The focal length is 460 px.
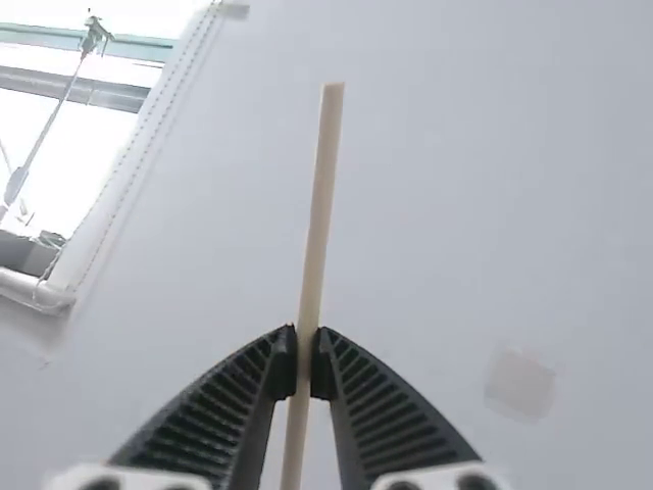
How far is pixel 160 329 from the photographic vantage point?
0.538m

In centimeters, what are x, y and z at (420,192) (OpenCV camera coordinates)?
(8.9, -5.7, 48.7)

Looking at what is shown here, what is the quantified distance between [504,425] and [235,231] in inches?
13.70

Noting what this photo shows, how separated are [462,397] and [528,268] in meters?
0.134

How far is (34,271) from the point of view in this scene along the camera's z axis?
632mm

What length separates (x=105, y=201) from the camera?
60.8 centimetres

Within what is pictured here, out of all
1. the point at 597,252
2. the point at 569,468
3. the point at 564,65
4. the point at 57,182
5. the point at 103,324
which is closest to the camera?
the point at 569,468

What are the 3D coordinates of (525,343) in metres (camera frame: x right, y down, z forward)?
(0.170, 0.088, 0.414)

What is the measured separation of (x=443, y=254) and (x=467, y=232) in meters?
0.033

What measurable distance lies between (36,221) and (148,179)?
0.829 feet

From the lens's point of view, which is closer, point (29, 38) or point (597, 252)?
point (597, 252)

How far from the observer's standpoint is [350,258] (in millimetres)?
492

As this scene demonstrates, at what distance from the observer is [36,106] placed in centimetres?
86.9

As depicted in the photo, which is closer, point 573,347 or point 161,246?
point 573,347

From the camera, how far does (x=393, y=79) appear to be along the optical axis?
0.537 metres

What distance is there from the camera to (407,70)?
0.534 metres

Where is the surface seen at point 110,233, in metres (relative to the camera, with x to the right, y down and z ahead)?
(-0.294, -0.016, 0.601)

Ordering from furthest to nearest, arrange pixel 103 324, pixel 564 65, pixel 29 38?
pixel 29 38
pixel 103 324
pixel 564 65

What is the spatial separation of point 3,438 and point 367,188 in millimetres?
541

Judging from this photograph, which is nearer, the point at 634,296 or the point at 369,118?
the point at 634,296

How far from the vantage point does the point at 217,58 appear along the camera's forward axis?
2.058 ft

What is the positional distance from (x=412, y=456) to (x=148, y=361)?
20.30 inches

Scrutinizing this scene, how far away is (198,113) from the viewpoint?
24.06 inches
